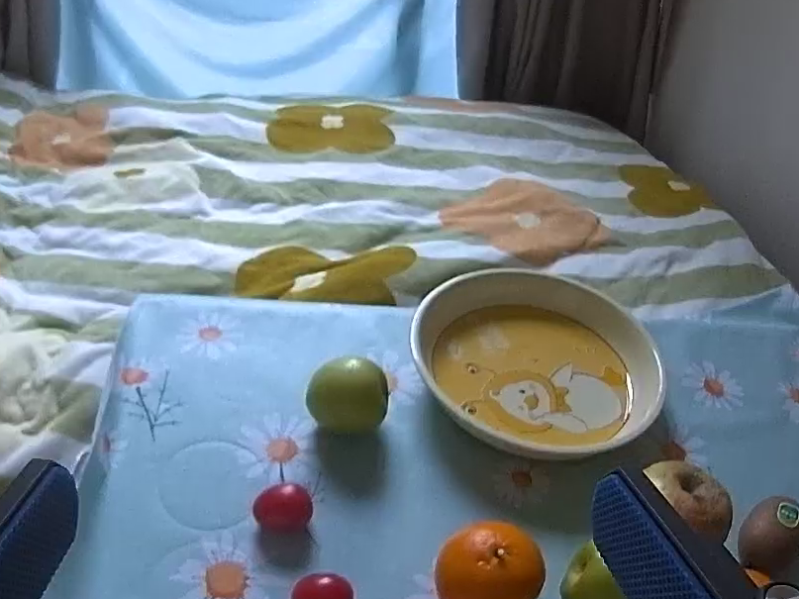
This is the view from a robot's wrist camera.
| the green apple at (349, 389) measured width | 5.3 cm. |
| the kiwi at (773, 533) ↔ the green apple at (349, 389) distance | 30.2 cm. |
